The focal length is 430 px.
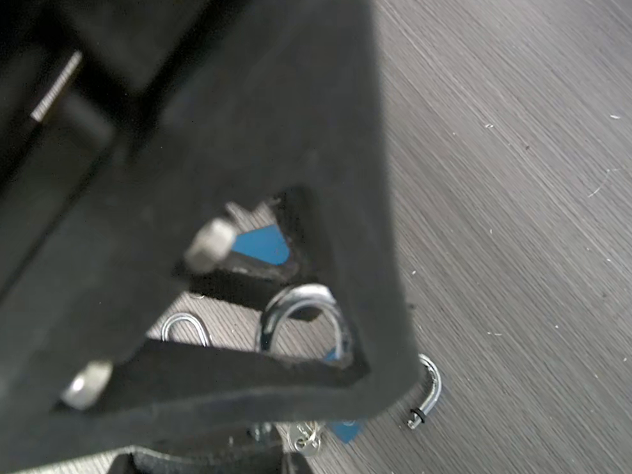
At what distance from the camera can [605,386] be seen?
0.323 m

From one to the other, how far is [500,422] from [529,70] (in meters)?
0.248

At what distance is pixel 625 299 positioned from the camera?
0.346 m

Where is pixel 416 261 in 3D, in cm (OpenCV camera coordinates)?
(6.0, 1.5, 30.8)

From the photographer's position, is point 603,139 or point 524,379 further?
point 603,139

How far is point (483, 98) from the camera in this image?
0.365 meters

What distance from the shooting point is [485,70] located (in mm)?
373

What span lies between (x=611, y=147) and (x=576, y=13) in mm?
115

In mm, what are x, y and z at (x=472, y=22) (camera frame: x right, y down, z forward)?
(118, -161, 384)

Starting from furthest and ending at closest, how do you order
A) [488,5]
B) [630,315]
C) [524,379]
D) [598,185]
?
[488,5] → [598,185] → [630,315] → [524,379]

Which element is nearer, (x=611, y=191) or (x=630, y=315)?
(x=630, y=315)

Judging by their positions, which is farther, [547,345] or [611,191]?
[611,191]

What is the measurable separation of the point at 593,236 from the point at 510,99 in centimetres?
10.7

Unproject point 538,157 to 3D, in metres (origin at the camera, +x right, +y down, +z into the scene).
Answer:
(0.153, -0.055, 0.362)

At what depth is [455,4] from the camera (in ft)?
1.265

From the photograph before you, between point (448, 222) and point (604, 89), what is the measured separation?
0.585ft

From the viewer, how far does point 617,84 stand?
1.325ft

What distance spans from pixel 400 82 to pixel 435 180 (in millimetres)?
76

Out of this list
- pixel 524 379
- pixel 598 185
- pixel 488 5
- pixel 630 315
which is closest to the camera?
pixel 524 379

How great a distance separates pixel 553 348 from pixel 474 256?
0.226 ft

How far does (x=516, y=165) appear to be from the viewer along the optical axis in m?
0.354

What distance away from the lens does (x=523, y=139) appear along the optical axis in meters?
0.363

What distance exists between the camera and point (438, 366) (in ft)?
0.957
